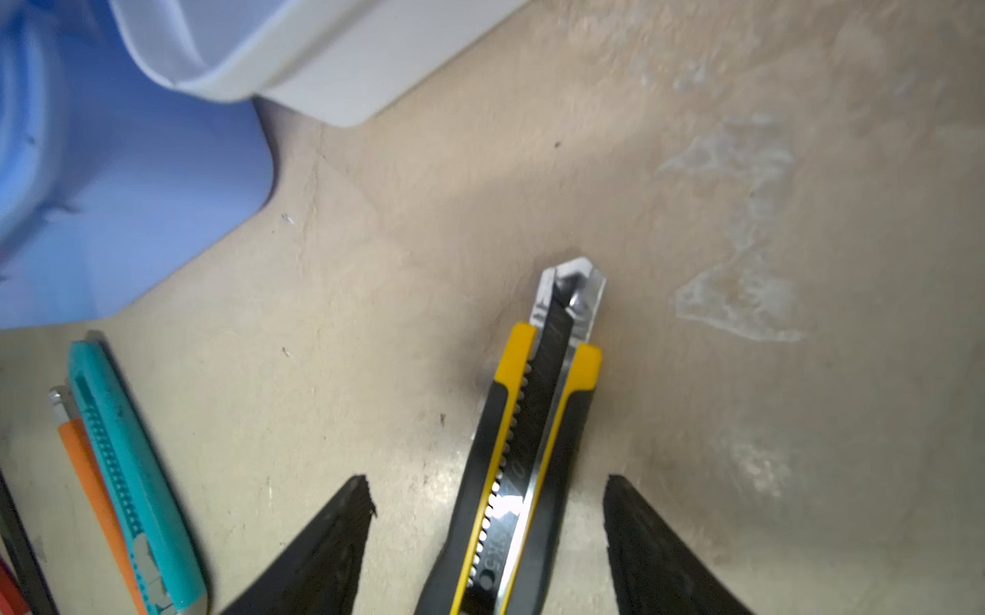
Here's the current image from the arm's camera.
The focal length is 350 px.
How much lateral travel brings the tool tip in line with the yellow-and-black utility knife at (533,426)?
My estimate is 1.6 centimeters to the right.
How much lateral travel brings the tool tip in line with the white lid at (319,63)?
My estimate is 4.2 centimeters to the left.
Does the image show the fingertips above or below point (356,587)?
In the image, the fingertips are above point (356,587).
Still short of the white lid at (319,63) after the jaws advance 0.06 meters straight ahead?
No.
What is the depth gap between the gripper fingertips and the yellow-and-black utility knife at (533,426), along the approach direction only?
Approximately 1.9 centimeters.
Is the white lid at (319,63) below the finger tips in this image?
No.
